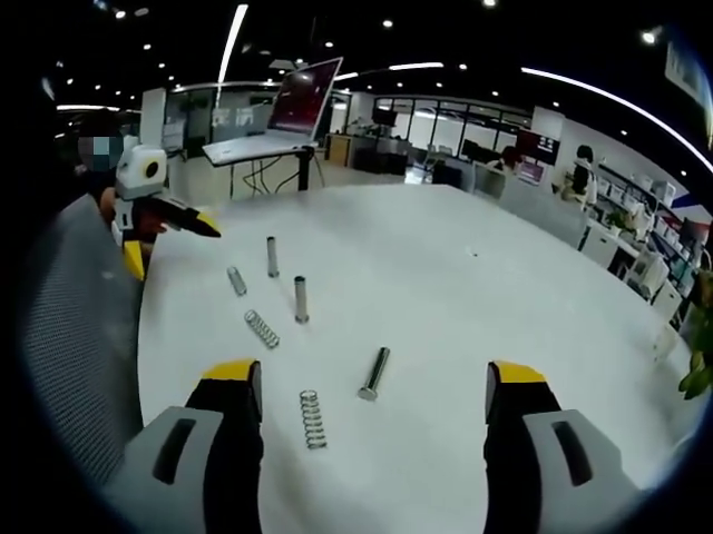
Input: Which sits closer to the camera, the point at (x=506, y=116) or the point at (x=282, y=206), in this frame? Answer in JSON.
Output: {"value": "point at (x=282, y=206)"}
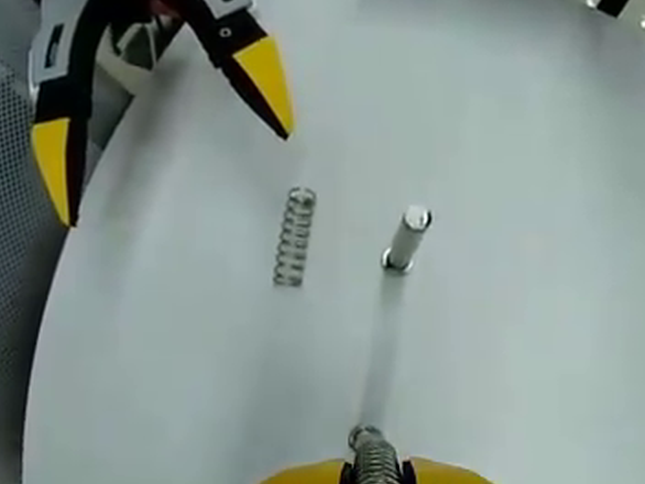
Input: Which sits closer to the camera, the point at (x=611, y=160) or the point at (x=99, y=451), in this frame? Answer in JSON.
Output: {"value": "point at (x=99, y=451)"}
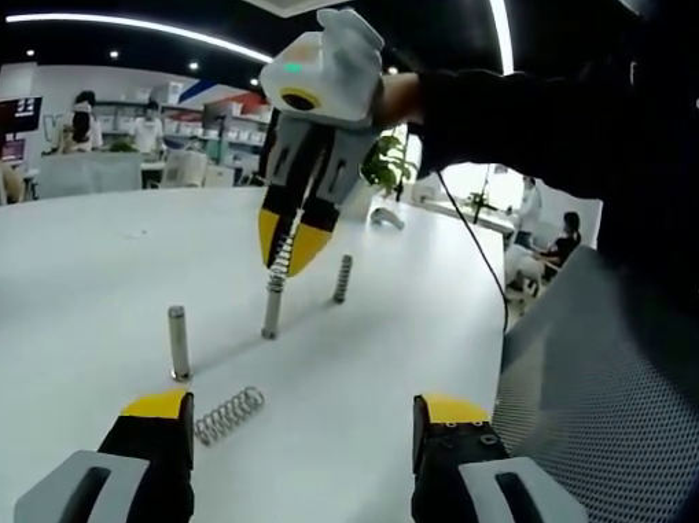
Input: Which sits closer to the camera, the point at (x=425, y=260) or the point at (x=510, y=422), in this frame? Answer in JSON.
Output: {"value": "point at (x=510, y=422)"}
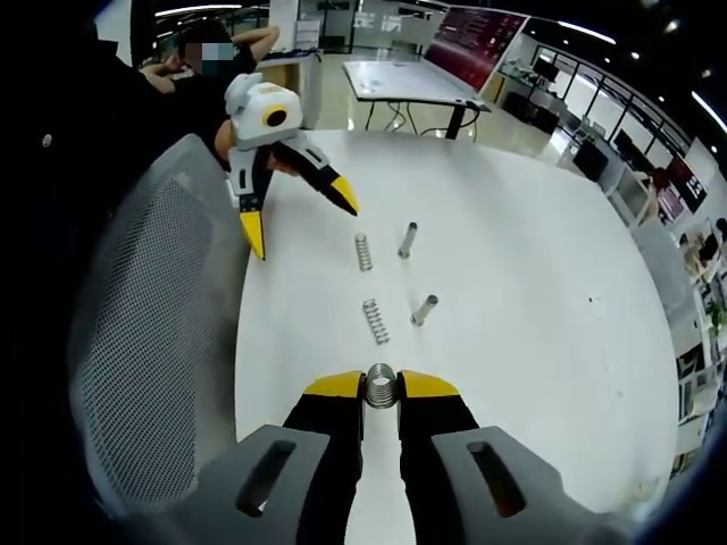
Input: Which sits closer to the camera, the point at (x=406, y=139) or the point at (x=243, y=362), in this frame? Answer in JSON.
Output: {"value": "point at (x=243, y=362)"}
